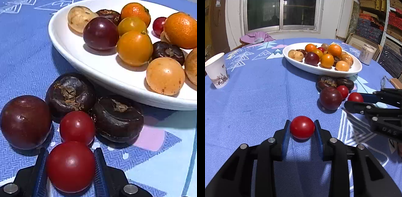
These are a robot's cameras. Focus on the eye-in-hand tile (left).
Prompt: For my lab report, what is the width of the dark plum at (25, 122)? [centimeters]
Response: about 3.7 cm

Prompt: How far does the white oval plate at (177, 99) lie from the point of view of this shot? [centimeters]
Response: about 12.1 cm

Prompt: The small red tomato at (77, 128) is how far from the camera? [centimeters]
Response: about 12.8 cm

